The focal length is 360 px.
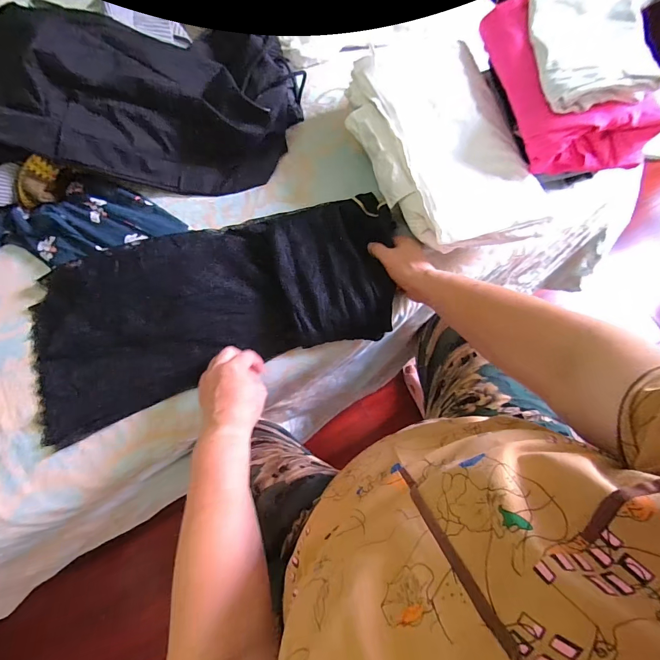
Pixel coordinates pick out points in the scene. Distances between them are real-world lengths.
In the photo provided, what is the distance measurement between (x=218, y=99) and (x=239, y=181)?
12.6cm

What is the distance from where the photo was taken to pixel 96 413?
51.1cm

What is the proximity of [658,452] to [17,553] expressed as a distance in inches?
30.97

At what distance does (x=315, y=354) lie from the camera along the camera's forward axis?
0.553 metres

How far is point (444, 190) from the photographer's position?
19.83 inches

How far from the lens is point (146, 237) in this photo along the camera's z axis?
560 millimetres

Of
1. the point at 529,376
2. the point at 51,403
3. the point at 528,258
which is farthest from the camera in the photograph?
the point at 528,258

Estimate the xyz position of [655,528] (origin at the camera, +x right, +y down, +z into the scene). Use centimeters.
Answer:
(14.9, 9.1, 16.5)

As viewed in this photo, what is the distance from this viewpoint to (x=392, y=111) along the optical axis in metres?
0.526

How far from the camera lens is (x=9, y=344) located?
551mm

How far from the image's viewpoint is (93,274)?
540 mm

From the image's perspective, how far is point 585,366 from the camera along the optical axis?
0.304 metres

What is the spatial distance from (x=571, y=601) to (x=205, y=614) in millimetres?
301

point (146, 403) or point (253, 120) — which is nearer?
point (146, 403)

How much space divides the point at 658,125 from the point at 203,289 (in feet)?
2.218

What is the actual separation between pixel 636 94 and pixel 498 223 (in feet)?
0.833

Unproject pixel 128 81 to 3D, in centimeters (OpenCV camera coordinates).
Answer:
(-31.5, -38.8, 56.1)

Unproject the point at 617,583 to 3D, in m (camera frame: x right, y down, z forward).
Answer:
(0.134, 0.118, 0.167)

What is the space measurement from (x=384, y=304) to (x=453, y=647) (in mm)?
399

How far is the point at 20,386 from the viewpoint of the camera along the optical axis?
52.9 centimetres

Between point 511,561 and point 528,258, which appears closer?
point 511,561

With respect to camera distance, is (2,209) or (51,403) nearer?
(51,403)

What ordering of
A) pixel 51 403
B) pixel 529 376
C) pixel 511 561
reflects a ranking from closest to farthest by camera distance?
pixel 511 561, pixel 529 376, pixel 51 403
